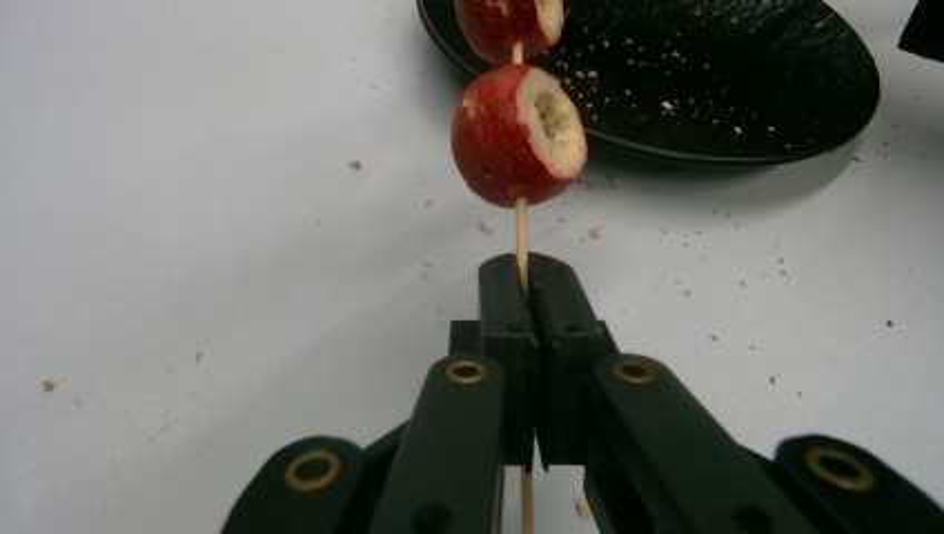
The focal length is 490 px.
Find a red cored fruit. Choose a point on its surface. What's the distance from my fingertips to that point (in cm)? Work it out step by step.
Where the fingertips would meet: at (513, 299), depth: about 11.4 cm
Red cored fruit: at (519, 141), depth: about 8.3 cm
Ahead = object depth - fingertip depth = 8.3 - 11.4 = -3.1 cm
Right of the fingertips: about -0.1 cm
Down from the fingertips: about -2.9 cm
Distance = sqrt(ahead^2 + right^2 + down^2) = sqrt((-3.1)^2 + (-0.1)^2 + (-2.9)^2) = 4.2 cm
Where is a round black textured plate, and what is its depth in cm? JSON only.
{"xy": [733, 83], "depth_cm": 21.7}
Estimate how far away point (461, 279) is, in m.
0.153
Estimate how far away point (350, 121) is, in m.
0.192
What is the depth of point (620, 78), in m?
0.211
